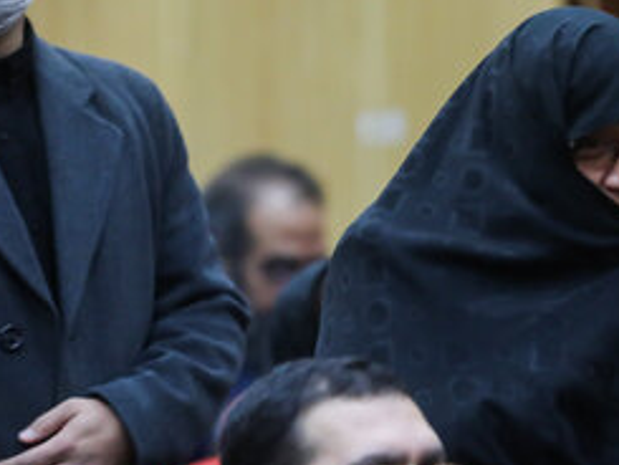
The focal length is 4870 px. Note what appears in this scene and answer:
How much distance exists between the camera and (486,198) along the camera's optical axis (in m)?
6.51

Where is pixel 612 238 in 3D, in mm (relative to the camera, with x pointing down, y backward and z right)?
(8, -6412, 399)

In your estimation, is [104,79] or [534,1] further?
[534,1]

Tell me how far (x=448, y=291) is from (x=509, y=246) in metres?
0.10

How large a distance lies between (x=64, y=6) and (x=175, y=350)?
281 inches

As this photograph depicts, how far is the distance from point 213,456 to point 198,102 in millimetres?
4972

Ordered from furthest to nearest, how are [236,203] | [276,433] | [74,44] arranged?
1. [74,44]
2. [236,203]
3. [276,433]

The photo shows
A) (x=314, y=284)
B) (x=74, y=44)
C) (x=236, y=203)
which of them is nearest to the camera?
(x=314, y=284)

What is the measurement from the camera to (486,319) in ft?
21.0

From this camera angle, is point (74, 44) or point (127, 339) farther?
point (74, 44)

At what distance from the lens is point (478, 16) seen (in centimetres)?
1427

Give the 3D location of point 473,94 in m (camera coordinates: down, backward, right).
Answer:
(-0.19, -6.70, 0.23)

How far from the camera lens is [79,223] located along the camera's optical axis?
245 inches

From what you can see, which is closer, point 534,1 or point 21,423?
point 21,423

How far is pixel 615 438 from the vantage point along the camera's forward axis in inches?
249

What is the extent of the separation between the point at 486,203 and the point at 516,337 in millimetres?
225

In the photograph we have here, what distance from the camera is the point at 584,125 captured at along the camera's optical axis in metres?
6.34

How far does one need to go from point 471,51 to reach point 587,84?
314 inches

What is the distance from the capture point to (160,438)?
20.3ft

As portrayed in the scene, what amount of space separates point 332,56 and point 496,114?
7.69 m

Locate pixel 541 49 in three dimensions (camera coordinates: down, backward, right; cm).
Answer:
(-24, -650, 31)

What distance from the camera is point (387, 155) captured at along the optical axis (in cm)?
1424

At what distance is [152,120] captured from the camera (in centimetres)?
664
